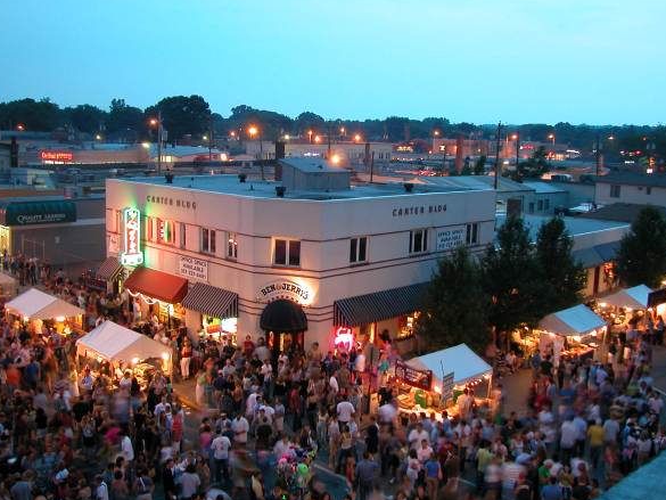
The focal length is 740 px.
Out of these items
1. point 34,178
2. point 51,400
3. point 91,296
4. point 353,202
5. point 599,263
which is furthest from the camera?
point 34,178

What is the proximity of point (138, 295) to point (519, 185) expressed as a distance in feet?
106

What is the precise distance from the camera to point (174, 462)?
47.4ft

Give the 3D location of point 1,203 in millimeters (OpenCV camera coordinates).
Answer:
(-17899, -2515, 39221)

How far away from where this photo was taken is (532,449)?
1518 centimetres

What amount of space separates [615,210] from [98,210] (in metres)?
33.0

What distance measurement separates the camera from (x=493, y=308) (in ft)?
85.5

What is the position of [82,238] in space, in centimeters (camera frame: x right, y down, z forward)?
(-1354, -61, 3947)

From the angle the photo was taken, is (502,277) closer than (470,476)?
No

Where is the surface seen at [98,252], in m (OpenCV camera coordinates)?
(-12.80, 0.13, 39.94)

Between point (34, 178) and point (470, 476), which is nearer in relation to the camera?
point (470, 476)

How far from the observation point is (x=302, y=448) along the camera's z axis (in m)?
15.8

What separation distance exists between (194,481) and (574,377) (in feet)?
40.5

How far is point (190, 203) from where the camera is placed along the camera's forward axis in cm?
2750

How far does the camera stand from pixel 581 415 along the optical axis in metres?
18.0

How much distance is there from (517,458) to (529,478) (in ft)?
1.42

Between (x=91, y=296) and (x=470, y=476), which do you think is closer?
(x=470, y=476)

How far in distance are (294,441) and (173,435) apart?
9.36ft

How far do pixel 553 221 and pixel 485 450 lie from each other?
14.7m

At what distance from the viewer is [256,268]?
82.0 feet

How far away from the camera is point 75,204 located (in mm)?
39676

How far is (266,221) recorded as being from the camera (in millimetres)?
24923

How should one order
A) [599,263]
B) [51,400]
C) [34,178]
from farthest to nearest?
[34,178] → [599,263] → [51,400]
